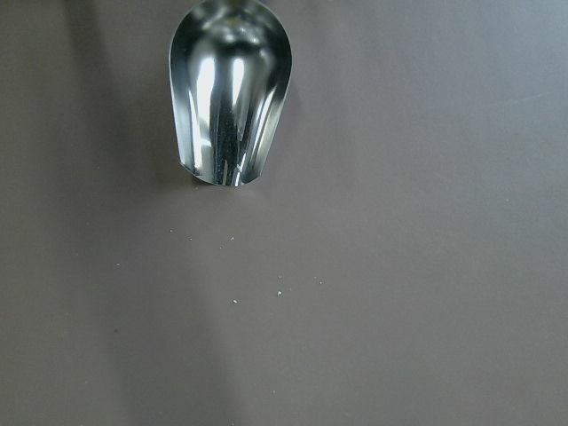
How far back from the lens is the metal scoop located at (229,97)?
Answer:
~336 millimeters
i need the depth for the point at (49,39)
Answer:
~353 millimeters
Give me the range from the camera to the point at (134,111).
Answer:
~356 millimeters
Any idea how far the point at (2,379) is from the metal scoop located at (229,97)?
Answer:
~312 millimeters
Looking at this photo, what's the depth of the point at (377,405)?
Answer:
~365 millimeters
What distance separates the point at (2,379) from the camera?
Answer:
~353 millimeters
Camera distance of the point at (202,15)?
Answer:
~317 millimeters
